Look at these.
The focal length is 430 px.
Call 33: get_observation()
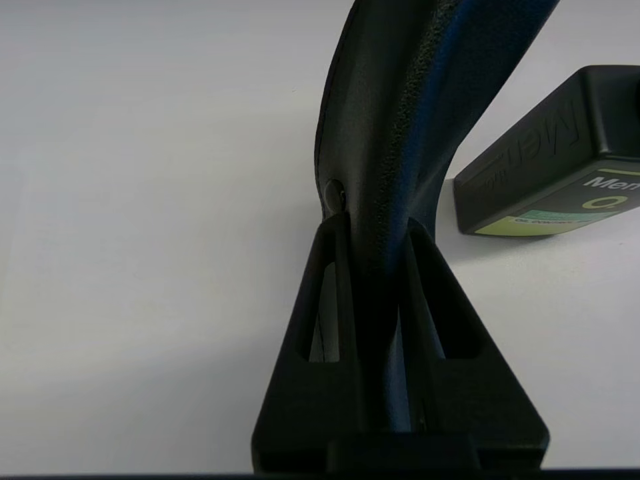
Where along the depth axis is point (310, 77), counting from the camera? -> 24.2 cm
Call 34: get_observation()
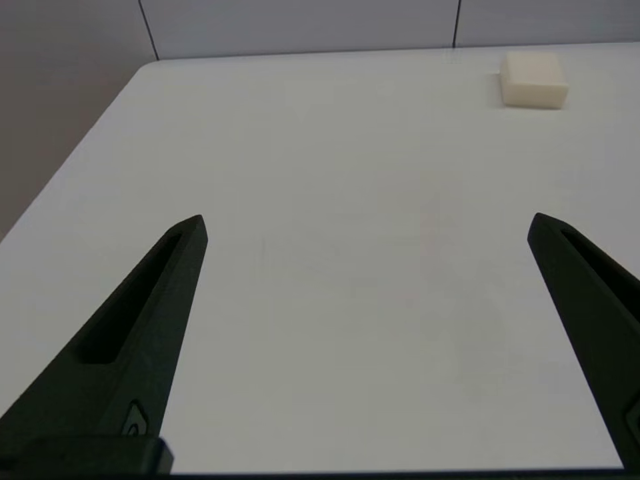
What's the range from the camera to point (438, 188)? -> 35.7 cm
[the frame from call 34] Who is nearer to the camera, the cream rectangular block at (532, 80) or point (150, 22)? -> the cream rectangular block at (532, 80)
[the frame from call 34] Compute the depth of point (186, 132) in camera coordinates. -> 45.6 cm
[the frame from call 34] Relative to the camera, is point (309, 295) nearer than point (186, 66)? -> yes
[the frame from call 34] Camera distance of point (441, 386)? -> 23.3 cm
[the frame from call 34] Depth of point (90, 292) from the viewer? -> 30.6 cm
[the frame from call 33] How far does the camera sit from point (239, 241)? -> 21.3 cm
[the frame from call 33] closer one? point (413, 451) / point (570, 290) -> point (413, 451)
